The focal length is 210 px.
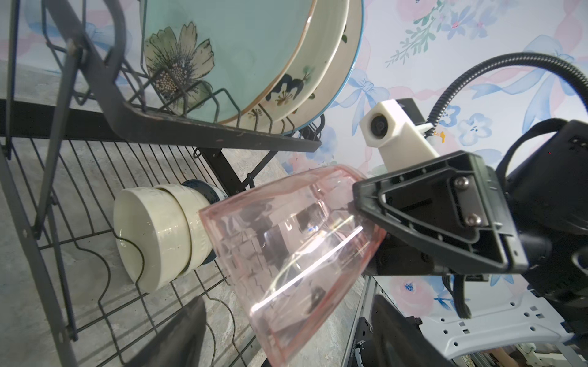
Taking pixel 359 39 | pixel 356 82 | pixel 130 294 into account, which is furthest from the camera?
pixel 356 82

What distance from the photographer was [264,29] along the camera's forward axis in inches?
5.97

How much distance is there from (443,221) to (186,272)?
0.858 feet

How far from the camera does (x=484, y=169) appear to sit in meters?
0.12

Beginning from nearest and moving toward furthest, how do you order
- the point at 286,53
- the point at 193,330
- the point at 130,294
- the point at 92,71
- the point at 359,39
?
the point at 193,330
the point at 92,71
the point at 286,53
the point at 359,39
the point at 130,294

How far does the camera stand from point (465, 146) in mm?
544

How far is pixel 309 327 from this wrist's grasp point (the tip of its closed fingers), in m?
0.02

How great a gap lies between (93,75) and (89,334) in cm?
25.1

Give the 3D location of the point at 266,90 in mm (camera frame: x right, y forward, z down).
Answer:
(-17, 147, -65)

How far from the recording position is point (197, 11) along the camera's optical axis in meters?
0.19

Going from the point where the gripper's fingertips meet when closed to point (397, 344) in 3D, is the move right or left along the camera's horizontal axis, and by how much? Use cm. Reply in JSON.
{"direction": "right", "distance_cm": 3.9}

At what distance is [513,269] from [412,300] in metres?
0.69

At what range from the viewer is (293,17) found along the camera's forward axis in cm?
13.5

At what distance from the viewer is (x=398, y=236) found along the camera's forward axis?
11.2 centimetres

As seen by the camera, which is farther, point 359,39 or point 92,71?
point 359,39

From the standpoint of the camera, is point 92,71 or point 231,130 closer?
point 92,71

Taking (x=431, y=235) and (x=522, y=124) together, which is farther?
(x=522, y=124)

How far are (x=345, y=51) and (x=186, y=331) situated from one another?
0.25 meters

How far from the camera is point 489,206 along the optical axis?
0.11 metres

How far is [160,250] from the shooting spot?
204mm

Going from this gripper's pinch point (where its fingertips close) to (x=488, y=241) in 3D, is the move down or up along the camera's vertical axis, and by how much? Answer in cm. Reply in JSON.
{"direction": "up", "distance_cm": 2.5}

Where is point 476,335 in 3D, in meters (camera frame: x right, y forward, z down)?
(0.306, 0.335, 0.225)

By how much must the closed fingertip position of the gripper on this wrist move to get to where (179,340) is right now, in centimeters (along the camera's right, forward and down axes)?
(-3.7, -2.4, -0.2)

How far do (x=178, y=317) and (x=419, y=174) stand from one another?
13.8 centimetres

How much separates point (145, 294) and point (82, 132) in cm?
23.6

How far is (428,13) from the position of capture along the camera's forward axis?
546mm

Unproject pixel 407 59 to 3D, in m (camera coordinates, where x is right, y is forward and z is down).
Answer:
(0.334, 0.581, -0.340)
